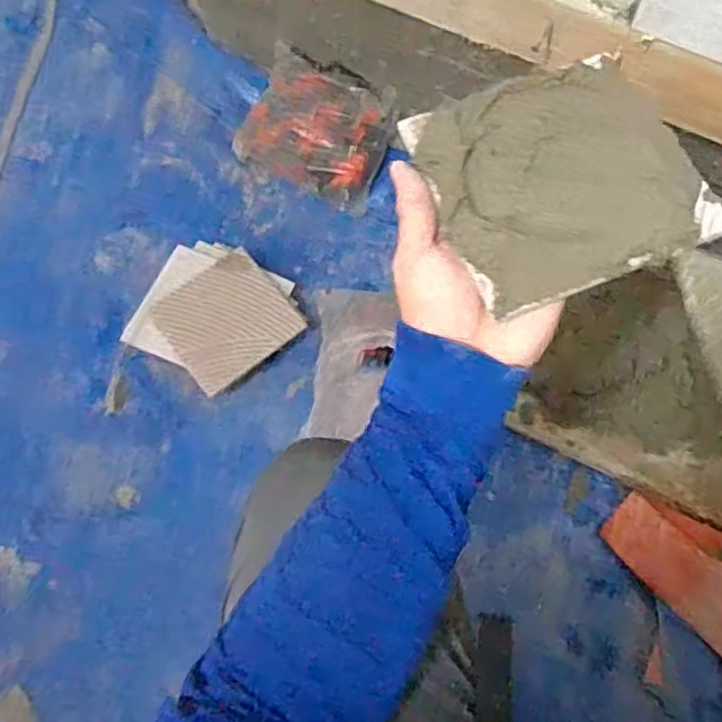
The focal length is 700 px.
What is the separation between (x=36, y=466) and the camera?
3.137 feet

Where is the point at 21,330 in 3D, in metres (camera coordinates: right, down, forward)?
(-0.459, -0.047, 1.008)

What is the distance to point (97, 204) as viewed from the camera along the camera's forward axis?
1066 millimetres

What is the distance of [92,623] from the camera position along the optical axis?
90.8cm

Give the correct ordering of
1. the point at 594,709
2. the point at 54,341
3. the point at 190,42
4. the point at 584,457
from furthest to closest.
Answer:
the point at 190,42 > the point at 54,341 > the point at 584,457 > the point at 594,709

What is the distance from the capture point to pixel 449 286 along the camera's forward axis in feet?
1.253

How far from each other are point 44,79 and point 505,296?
1047 millimetres

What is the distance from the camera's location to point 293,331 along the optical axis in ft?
3.029

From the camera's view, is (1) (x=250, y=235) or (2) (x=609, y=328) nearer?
(2) (x=609, y=328)

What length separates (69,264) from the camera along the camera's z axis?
103.7cm

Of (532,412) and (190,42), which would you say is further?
(190,42)

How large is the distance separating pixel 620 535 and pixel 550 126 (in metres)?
0.648

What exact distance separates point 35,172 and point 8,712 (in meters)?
0.716

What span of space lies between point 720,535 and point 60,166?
1067mm

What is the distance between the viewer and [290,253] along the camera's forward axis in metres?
1.032

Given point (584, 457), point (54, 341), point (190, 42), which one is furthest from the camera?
point (190, 42)

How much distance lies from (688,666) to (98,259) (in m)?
0.940

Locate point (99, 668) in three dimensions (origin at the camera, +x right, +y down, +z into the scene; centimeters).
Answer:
(-30.1, 35.5, 90.1)

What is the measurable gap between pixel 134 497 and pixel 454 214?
70.1 cm

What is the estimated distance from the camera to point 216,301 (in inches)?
36.77

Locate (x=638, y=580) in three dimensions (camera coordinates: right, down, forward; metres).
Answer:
(0.344, 0.269, 0.865)

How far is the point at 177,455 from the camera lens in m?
0.945

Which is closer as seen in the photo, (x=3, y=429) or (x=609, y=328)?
(x=609, y=328)
